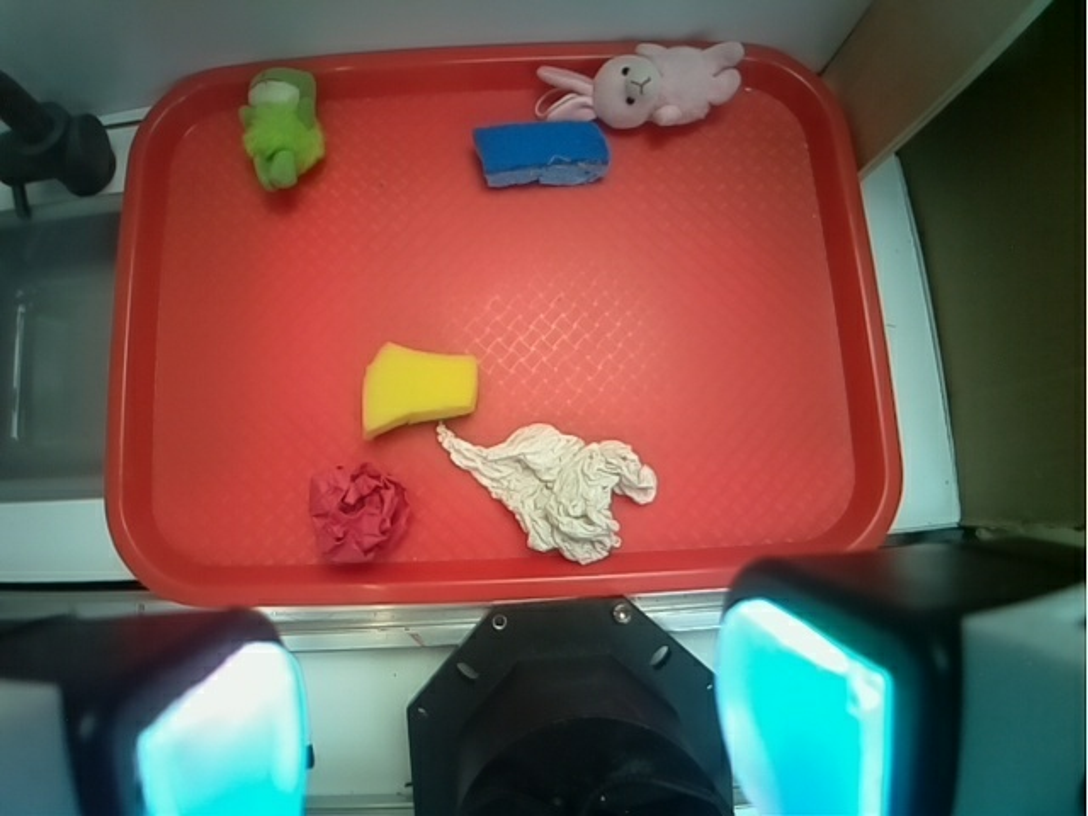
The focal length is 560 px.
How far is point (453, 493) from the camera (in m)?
0.291
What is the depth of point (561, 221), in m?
0.316
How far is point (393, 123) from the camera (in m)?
0.323
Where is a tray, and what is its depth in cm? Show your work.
Pixel: (731, 255)
Opposite edges: (114, 340), (878, 308)
Apparent size = √((878 - 114)² + (340 - 308)²) = 765 px
True size ≈ 41.7 cm
Distance = focal length × true size / apparent size = 560 × 41.7 / 765 = 30.5 cm
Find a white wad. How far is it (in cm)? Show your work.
Pixel: (558, 483)
Opposite edges: (527, 542), (554, 429)
Apparent size = √((554 - 527)² + (542 - 429)²) = 116 px
True size ≈ 5.6 cm
Distance = focal length × true size / apparent size = 560 × 5.6 / 116 = 27.0 cm
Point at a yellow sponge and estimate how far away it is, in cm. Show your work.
Pixel: (419, 386)
Opposite edges: (362, 391), (476, 391)
Apparent size = 476 - 362 = 114 px
True size ≈ 5.4 cm
Distance = focal length × true size / apparent size = 560 × 5.4 / 114 = 26.5 cm
